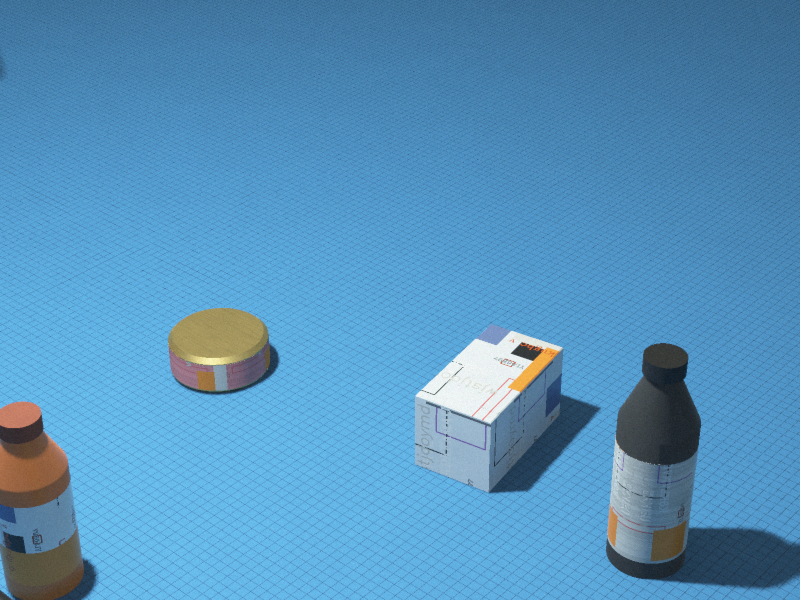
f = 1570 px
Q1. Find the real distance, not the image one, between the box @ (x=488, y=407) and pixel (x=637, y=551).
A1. about 0.16 m

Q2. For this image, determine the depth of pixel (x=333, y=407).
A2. about 1.30 m

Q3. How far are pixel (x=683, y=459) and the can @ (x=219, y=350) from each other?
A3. about 0.42 m

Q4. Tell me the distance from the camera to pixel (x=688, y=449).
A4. about 1.07 m

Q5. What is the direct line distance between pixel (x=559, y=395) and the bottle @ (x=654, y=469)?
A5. about 0.21 m

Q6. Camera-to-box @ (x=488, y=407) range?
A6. about 1.18 m

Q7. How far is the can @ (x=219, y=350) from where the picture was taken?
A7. about 1.31 m

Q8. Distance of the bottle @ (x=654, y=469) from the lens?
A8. about 1.07 m

